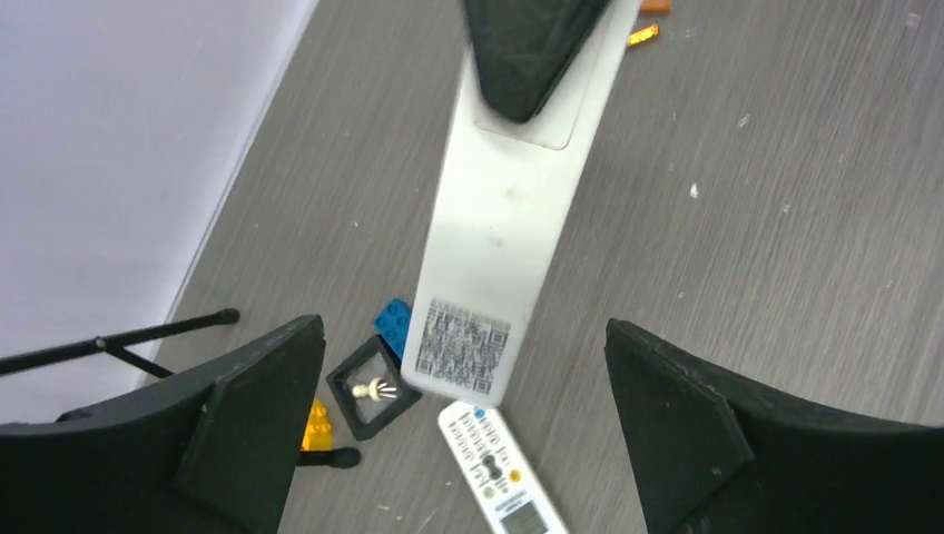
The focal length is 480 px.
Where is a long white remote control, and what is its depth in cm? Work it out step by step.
Position in the image: (512, 500)
Edge pixels: (471, 490), (524, 459)
Size in pixels = sqrt((524 - 471)^2 + (490 - 459)^2) = 61 px
True size: about 4.8 cm
Depth = focal length * true size / size in pixels = 480 * 4.8 / 61 = 37.8 cm
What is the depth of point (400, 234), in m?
0.479
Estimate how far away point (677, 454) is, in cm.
9.9
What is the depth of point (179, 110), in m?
0.554
